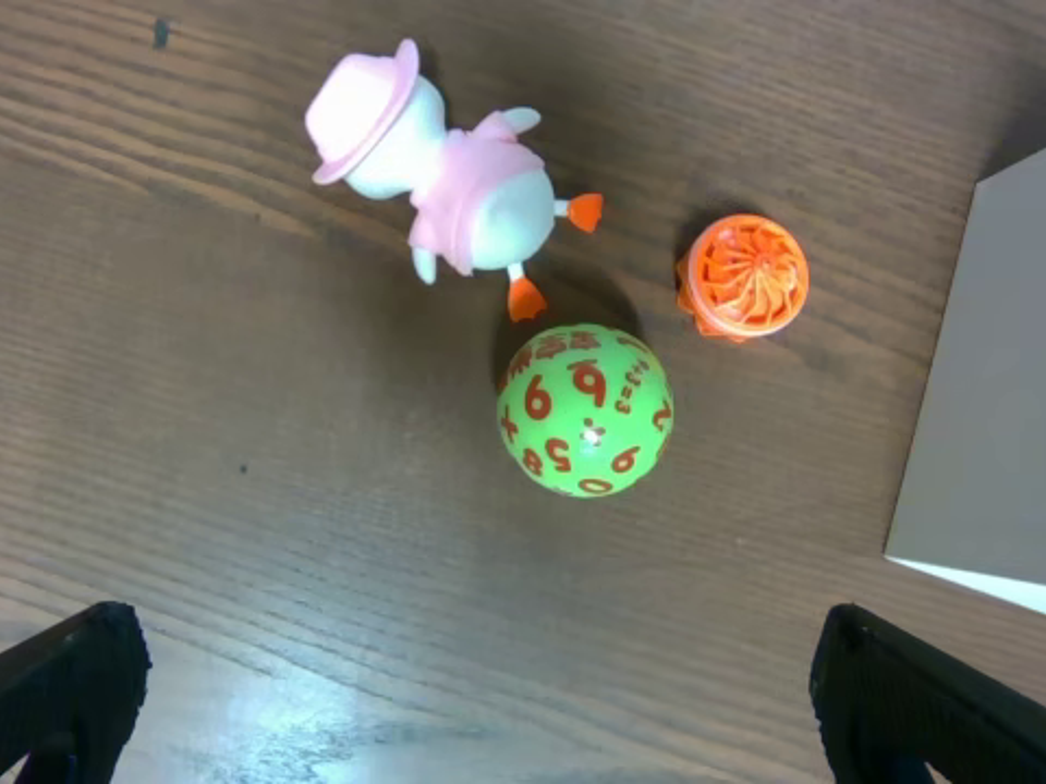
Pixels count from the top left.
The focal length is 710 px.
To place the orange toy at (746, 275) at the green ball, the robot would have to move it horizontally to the left in the image.
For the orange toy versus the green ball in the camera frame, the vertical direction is up.
